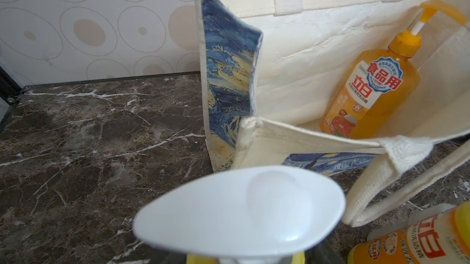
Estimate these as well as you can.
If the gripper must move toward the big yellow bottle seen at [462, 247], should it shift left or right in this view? right
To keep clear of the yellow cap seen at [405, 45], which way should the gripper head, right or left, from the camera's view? left
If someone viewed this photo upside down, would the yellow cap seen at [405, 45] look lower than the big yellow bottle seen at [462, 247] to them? yes
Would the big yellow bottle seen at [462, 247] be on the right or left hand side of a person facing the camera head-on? left
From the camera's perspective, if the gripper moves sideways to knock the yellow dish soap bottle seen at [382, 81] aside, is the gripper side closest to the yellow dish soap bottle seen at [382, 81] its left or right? right
